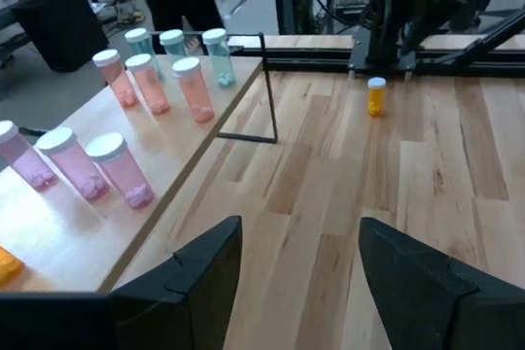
Question: The arm sets a ruler down so it separates the white cap seen at [106, 147] from the orange medicine bottle seen at [376, 84]. Which side of the ruler is the white cap seen at [106, 147] on in the image, right or left?
Answer: Left

Question: Rotate this picture by 180°. Which side is the orange medicine bottle seen at [376, 84] on relative to the white cap seen at [106, 147], left or right?
Answer: Left

Question: Which wording, farther from or closer to, turns 'the orange medicine bottle seen at [376, 84] is ___ the lens than the white cap seen at [106, 147]' into a correct statement?
Answer: Farther from

Question: Would an on-camera flash light the white cap seen at [106, 147] more strongly than the orange medicine bottle seen at [376, 84]?
Answer: Yes

